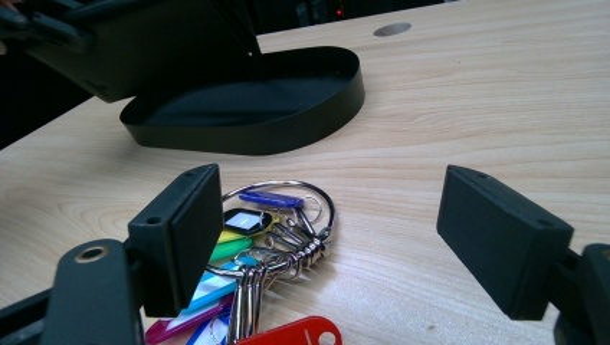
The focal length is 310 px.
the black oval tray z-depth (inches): 12.6
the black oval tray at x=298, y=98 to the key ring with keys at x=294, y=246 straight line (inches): 7.7
